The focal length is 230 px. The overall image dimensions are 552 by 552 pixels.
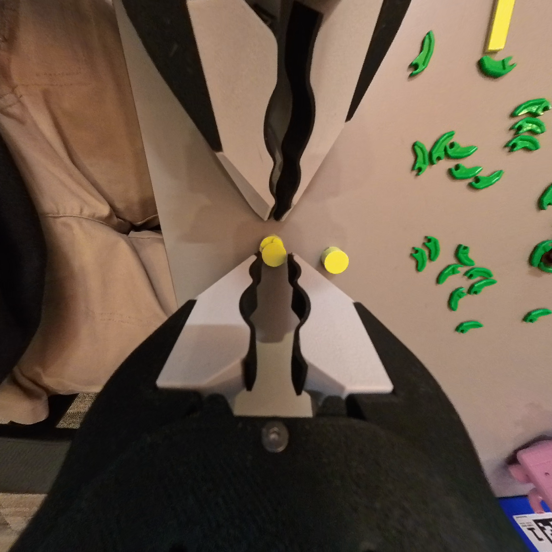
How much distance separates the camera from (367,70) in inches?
3.57

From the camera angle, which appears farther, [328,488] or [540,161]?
[540,161]

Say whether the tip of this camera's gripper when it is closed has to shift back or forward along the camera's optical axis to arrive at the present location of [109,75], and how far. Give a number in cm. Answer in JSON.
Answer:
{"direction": "forward", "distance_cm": 2.7}

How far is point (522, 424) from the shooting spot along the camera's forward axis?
0.221m

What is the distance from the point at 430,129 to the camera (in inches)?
5.48

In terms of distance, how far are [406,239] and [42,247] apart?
0.270m

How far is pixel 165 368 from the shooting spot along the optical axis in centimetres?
6.8

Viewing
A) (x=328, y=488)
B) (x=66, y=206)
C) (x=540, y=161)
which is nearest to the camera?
(x=328, y=488)

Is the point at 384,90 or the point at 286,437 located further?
the point at 384,90

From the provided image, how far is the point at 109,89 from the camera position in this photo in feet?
0.598

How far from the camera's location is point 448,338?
7.44 inches

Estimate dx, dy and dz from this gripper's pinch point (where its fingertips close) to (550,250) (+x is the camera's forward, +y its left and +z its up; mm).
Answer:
(9, -191, 3)

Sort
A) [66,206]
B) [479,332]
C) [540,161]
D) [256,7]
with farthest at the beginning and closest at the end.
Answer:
[66,206] → [479,332] → [540,161] → [256,7]

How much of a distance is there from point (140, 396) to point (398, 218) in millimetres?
168

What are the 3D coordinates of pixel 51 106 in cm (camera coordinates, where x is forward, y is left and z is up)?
(18.0, 17.4, 13.2)

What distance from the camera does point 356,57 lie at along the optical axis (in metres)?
0.085

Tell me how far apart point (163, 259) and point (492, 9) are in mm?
309

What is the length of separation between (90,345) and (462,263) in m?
0.340

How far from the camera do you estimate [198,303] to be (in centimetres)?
9.3

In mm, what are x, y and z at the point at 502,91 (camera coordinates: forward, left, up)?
(132, -130, 106)

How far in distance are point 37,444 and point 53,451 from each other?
1.9 centimetres

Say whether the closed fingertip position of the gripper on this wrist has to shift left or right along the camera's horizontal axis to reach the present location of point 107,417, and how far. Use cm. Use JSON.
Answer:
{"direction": "left", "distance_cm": 4.1}

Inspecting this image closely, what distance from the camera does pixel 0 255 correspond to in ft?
0.503

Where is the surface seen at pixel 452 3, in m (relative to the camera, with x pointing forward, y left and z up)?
(0.120, -0.091, 0.141)

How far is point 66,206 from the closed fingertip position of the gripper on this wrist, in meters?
0.202

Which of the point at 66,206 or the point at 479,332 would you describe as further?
the point at 66,206

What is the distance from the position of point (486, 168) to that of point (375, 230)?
7.5cm
